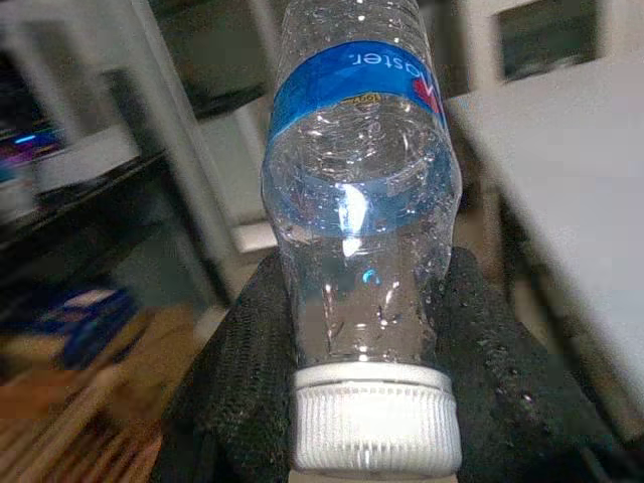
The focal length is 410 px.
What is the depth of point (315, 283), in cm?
7.3
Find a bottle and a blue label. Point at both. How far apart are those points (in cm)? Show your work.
Bottle: pixel (360, 176), depth ~ 7.8 cm
Blue label: pixel (349, 70), depth ~ 8.6 cm
Gap across the image ~ 2.4 cm
Depth gap = 8.6 - 7.8 = 0.8 cm
Total distance = sqrt(gap across the image**2 + depth gap**2) = sqrt(2.4**2 + 0.8**2) = 2.5 cm
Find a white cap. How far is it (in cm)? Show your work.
Location: (378, 420)
Edge pixels: (296, 420), (456, 420)
Size in the image = 456 - 296 = 160 px
Physical size ~ 2.5 cm
Distance from the camera = focal length * physical size / size in the image = 410 * 2.5 / 160 = 6.4 cm
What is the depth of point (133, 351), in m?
0.998
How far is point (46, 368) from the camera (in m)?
0.837
